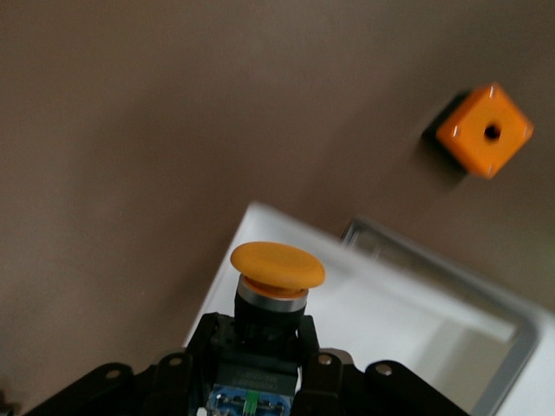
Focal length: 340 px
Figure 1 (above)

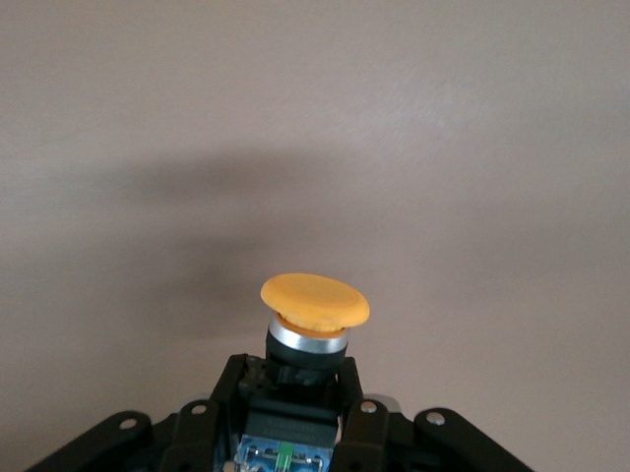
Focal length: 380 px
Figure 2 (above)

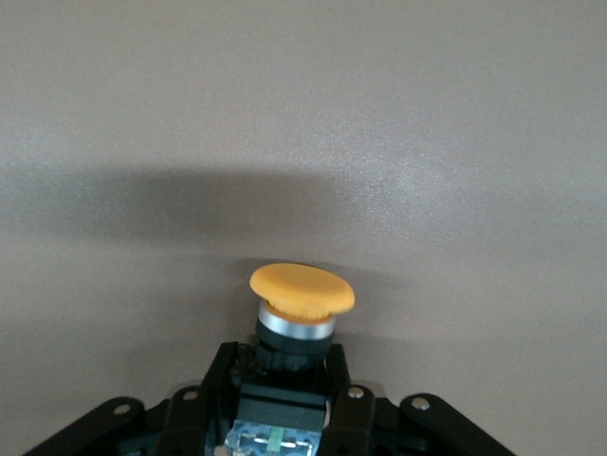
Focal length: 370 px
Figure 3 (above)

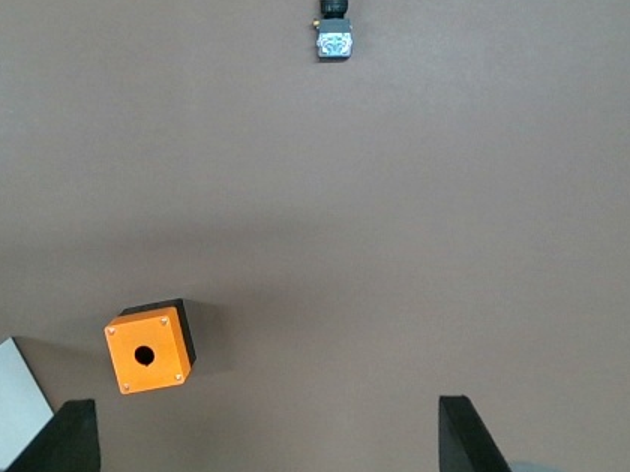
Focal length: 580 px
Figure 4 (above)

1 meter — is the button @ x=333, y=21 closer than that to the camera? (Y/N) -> Y.
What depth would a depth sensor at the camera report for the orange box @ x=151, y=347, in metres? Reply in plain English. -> Its depth is about 0.62 meters.
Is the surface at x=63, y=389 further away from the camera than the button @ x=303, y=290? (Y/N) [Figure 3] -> Y.
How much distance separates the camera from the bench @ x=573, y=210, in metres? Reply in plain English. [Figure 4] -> It's 0.64 meters away.
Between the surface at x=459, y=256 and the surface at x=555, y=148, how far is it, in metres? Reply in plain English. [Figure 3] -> ~0.06 meters
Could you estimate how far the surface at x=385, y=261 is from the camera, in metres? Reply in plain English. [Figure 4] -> Maybe 0.66 meters.
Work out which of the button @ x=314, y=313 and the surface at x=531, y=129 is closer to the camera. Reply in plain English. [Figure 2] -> The button @ x=314, y=313.
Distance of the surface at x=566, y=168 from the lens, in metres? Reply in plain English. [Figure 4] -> Estimated at 0.63 meters.
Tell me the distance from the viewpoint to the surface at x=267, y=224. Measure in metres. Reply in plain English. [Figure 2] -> Depth: 0.29 meters.
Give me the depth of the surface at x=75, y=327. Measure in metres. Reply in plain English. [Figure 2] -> About 0.30 meters.
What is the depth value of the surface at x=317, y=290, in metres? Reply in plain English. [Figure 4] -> Depth: 0.67 meters.
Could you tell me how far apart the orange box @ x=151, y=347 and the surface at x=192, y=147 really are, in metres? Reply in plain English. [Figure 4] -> I'd say 0.22 meters.
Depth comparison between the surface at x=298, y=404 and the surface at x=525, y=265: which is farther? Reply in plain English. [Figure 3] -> The surface at x=525, y=265 is the farther one.
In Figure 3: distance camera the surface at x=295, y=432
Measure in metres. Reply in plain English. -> Somewhere near 0.13 meters.
